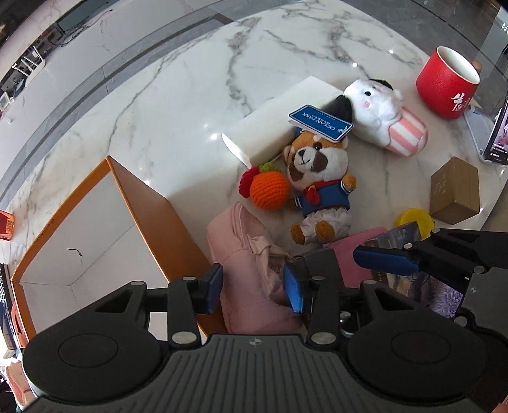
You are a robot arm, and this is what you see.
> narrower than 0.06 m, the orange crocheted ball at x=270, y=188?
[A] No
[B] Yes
[B]
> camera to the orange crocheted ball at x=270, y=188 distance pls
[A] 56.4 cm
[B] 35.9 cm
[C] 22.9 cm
[C]
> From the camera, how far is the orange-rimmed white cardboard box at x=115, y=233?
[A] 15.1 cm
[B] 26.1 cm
[B]
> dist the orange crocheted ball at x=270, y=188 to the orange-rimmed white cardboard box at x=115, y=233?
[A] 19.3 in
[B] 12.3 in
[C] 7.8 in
[C]
